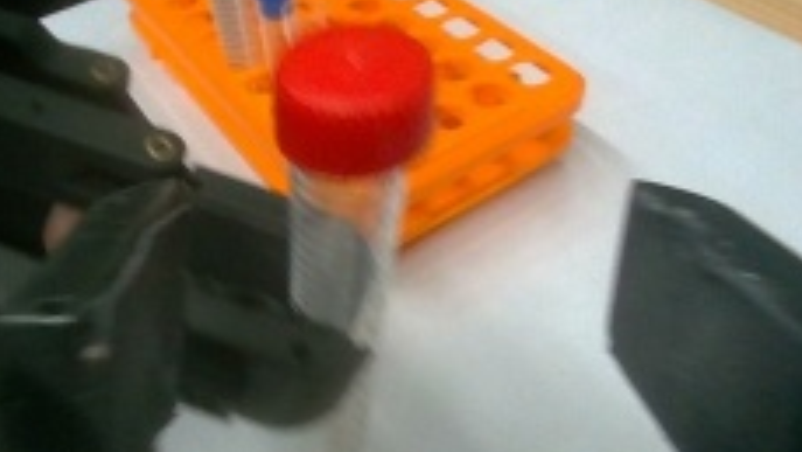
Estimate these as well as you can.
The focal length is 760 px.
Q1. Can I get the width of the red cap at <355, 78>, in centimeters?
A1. Approximately 2.0 cm.

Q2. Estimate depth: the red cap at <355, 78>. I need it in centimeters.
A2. Approximately 9.4 cm.

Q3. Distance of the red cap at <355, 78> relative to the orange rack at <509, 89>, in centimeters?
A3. Approximately 22.8 cm.

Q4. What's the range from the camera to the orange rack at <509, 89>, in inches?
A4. Approximately 12.2 in.

